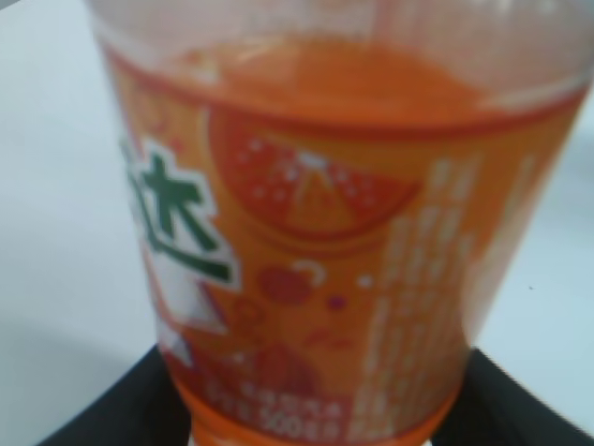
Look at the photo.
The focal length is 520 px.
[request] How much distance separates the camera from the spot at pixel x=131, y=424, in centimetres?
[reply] That's 8.2 centimetres.
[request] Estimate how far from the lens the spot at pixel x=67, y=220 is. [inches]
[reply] Its depth is about 10.2 inches.
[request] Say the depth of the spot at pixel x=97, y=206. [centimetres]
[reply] Somewhere near 27.0 centimetres.
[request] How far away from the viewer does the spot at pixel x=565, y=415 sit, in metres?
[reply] The depth is 0.209 metres.
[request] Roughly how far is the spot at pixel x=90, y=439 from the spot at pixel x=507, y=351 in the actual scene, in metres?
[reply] It comes to 0.193 metres.
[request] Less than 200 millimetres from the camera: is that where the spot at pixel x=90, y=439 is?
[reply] Yes
